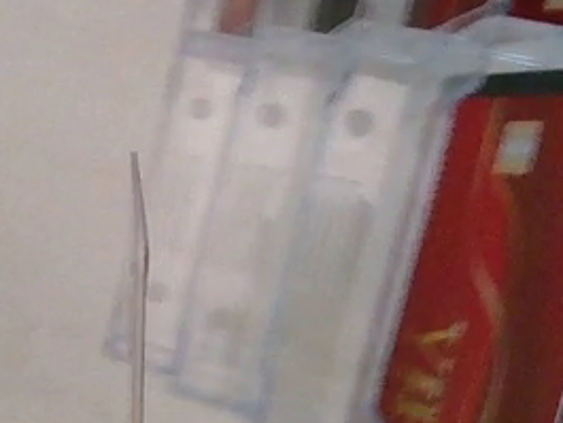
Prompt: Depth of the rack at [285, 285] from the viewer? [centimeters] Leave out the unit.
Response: 27.1

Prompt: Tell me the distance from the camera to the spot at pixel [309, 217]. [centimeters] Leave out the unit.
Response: 27.2

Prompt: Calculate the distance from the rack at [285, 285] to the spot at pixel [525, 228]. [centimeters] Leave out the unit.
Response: 10.7

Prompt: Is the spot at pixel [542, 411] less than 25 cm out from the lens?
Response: Yes

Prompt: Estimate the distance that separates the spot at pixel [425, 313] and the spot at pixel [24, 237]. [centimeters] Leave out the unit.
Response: 14.5

